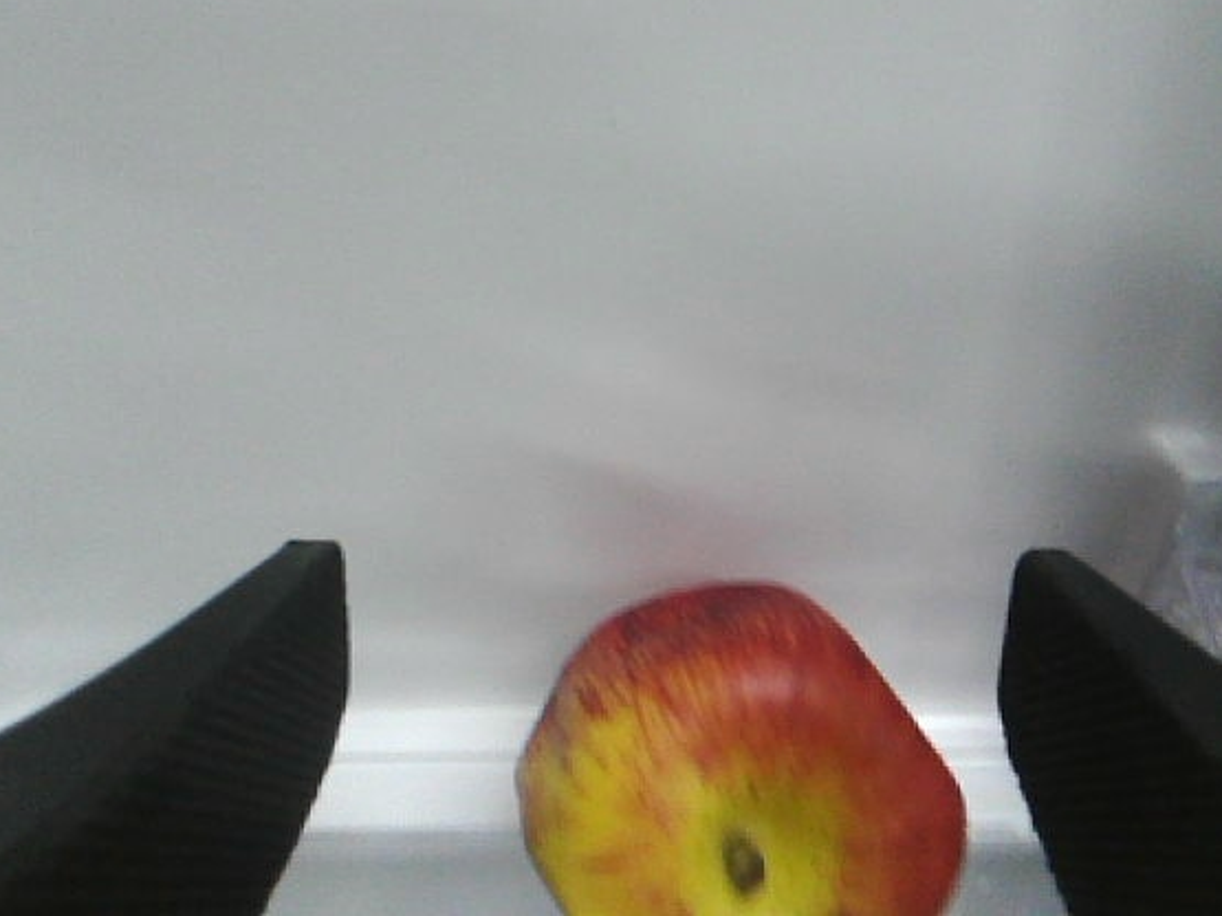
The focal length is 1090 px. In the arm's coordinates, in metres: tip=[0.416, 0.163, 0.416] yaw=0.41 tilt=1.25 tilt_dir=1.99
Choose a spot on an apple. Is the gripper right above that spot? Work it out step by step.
Apple: at (723, 762)
Where the gripper would land: (703, 904)
Gap right in the picture: about 0.003 m
Gap up in the picture: about 0.016 m
Picture right, in the arm's axes = (cos(yaw), sin(yaw)) = (cos(0.41), sin(0.41)) = (0.917, 0.399)
Picture up, in the arm's axes = (-sin(yaw), cos(yaw)) = (-0.399, 0.917)
Move = gap right * picture right + gap up * picture up = 0.003 * (0.917, 0.399) + 0.016 * (-0.399, 0.917) = (-0.004, 0.016) m
New position = tip + move = (0.416, 0.163) + (-0.004, 0.016) = (0.412, 0.179) m
Distance to move = sqrt((-0.004)^2 + 0.016^2) = 0.016 m
Lined up (within 0.02 m)? 0.016 < 0.02, so yes
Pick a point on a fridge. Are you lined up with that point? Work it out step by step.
Fridge: at (571, 238)
Where the gripper would land: (703, 904)
Gap right in the picture: about -0.022 m
Gap up in the picture: about 0.088 m
Picture right, in the arm's axes = (cos(yaw), sin(yaw)) = (cos(0.41), sin(0.41)) = (0.917, 0.399)
Picture up, in the arm's axes = (-sin(yaw), cos(yaw)) = (-0.399, 0.917)
Move = gap right * picture right + gap up * picture up = -0.022 * (0.917, 0.399) + 0.088 * (-0.399, 0.917) = (-0.055, 0.072) m
New position = tip + move = (0.416, 0.163) + (-0.055, 0.072) = (0.361, 0.235) m
Distance to move = sqrt((-0.055)^2 + 0.072^2) = 0.091 m
Lined up (within 0.02 m)? 0.091 >= 0.02, so no
